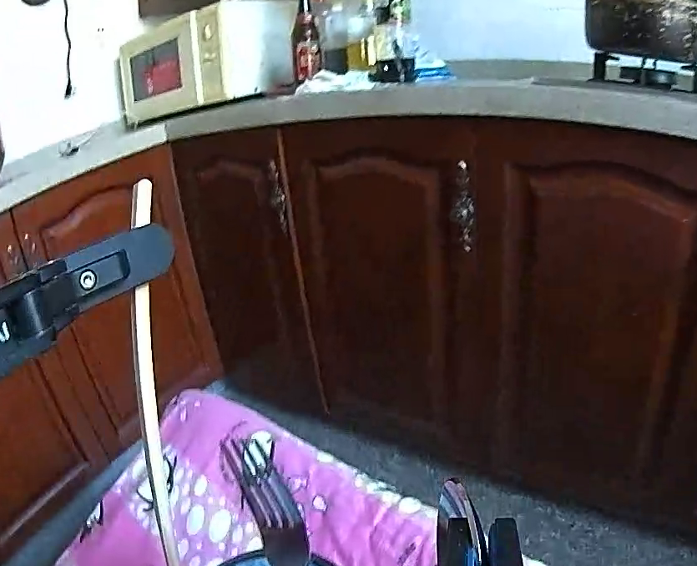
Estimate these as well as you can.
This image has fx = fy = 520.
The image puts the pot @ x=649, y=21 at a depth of 64.4 centimeters.
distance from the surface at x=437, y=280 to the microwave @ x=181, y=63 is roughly 101.3 centimeters
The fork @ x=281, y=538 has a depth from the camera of 18.6 centimeters.
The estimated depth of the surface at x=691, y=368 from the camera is 63.8 centimeters.
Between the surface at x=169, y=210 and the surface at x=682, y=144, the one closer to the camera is the surface at x=682, y=144.
